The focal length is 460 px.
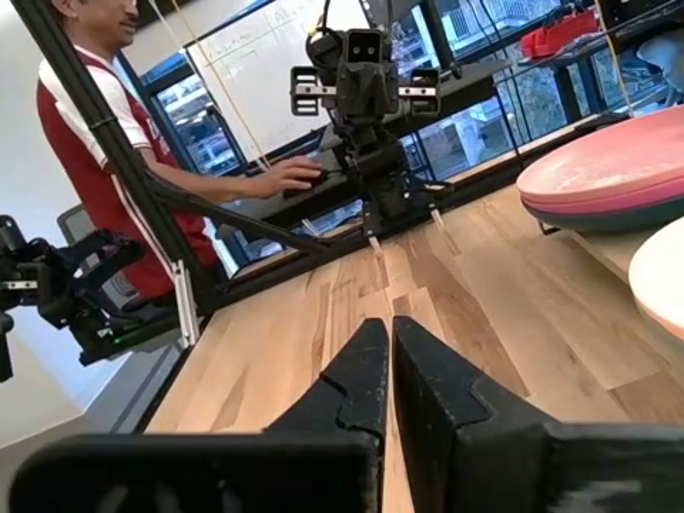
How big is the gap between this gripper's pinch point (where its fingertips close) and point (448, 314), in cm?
38.5

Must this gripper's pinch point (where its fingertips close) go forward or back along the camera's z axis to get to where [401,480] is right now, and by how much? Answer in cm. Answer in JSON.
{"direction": "forward", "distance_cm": 20.4}

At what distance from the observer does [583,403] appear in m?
0.303

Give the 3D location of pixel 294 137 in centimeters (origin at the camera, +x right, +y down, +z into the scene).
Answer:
(-37.1, -92.6, 360.8)

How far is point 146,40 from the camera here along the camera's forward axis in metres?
3.591

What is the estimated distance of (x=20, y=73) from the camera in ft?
9.145

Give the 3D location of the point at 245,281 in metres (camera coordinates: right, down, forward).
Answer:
(-0.178, 0.046, 0.860)

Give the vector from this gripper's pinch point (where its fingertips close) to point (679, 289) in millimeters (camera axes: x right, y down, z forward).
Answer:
(179, 0, 148)

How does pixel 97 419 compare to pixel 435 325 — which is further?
pixel 97 419

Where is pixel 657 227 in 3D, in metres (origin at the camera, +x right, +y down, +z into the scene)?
(0.242, -0.022, 0.351)

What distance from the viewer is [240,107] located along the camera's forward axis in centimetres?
357.5

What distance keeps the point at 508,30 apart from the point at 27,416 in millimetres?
3989

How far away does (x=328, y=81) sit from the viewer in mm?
584

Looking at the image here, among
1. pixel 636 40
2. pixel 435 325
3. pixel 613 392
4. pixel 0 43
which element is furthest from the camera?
pixel 0 43

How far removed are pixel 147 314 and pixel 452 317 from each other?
2.200ft

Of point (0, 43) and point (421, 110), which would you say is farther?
point (0, 43)

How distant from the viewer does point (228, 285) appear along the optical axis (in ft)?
2.834

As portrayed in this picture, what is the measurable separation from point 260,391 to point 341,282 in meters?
0.230

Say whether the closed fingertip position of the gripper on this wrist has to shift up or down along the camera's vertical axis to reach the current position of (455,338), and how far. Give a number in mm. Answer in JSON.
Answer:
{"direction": "down", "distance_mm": 58}

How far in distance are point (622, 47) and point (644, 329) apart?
2452 mm

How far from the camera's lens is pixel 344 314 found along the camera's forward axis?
0.588 metres

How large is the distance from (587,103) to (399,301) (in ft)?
9.865

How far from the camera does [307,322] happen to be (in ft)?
1.999

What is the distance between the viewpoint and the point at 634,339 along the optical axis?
33.3 cm

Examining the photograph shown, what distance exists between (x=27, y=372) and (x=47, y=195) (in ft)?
3.681

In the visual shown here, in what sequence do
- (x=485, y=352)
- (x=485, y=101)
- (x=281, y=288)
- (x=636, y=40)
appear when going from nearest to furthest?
(x=485, y=352) < (x=281, y=288) < (x=485, y=101) < (x=636, y=40)

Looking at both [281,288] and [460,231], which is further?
[281,288]
